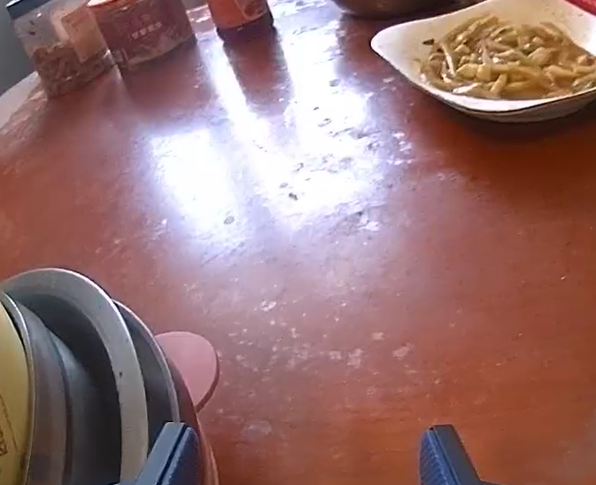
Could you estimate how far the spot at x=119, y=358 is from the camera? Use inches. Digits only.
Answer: 5.6
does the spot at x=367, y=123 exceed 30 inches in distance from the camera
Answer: No
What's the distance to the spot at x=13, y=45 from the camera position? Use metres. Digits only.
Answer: 1.176
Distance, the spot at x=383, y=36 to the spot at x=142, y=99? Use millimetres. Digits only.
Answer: 254
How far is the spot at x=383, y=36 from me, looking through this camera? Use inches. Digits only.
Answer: 14.6
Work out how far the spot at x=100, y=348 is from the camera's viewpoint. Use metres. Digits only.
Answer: 0.148
